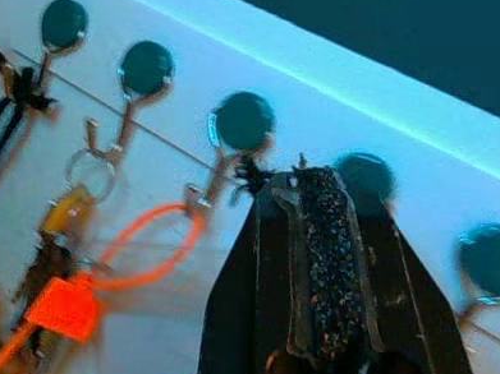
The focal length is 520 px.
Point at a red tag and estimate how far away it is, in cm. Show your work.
Position in the image: (67, 306)
Opposite edges: (43, 293), (97, 315)
Size in the image = √((97 - 43)² + (315 - 293)²) = 58 px
Actual size ≈ 1.9 cm
Depth = focal length · actual size / size in the image = 520 · 1.9 / 58 = 17.0 cm
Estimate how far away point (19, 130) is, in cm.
20.4
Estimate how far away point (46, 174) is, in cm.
19.7
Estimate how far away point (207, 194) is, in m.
0.174
